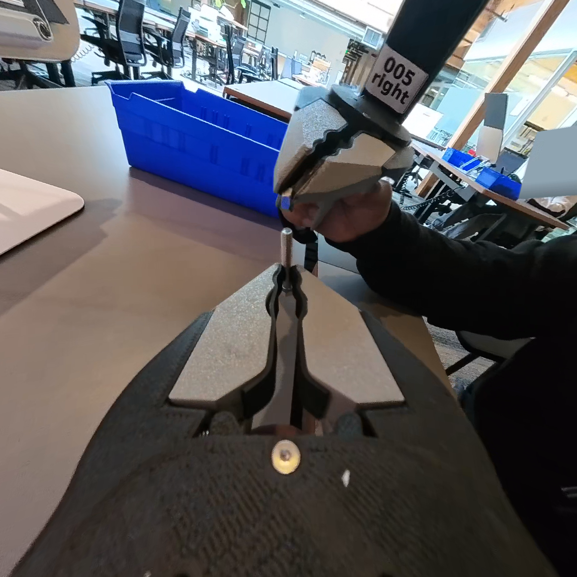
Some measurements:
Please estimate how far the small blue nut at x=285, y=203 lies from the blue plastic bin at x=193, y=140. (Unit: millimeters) 311 millimeters
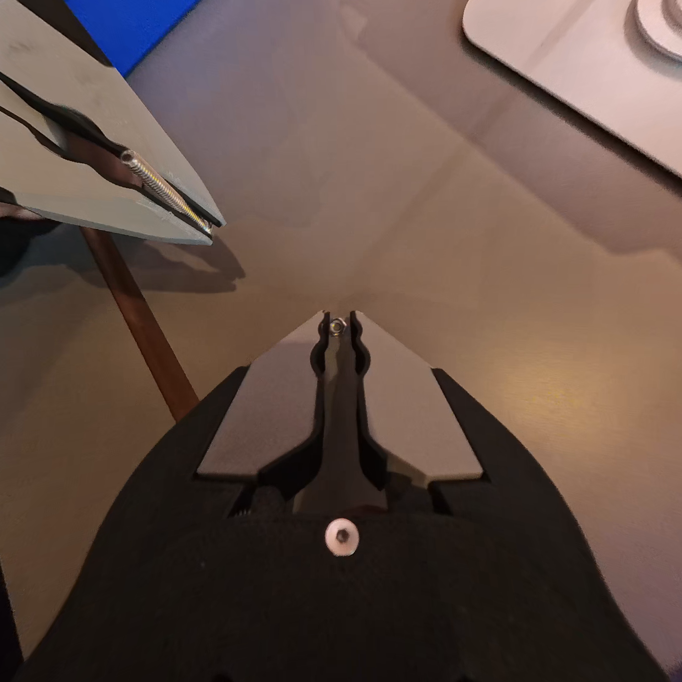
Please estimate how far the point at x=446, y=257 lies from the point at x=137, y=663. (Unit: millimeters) 173 millimeters
